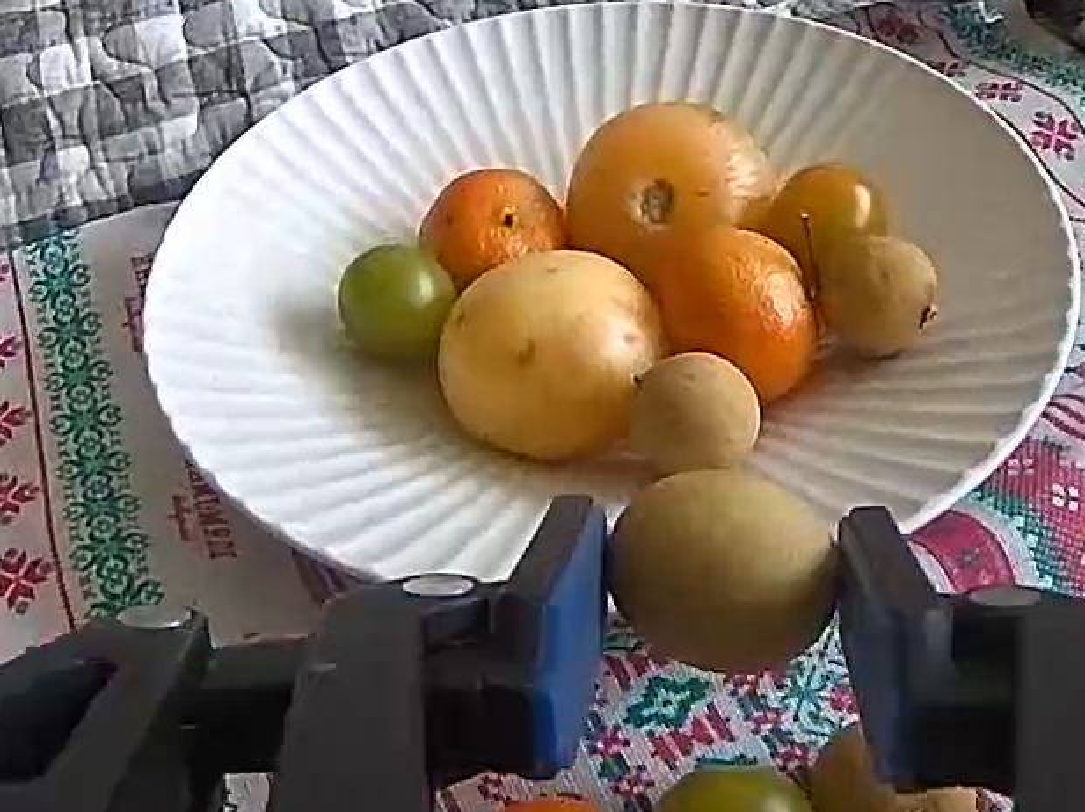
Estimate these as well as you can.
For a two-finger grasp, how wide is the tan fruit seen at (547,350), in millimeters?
Around 43 millimeters.
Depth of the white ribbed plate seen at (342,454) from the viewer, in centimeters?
Around 26.1 centimeters.
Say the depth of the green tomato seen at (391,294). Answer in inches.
Around 11.3 inches.
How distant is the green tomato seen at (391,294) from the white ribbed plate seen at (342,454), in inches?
Around 1.7 inches.
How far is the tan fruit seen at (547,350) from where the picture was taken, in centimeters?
Around 26.8 centimeters.
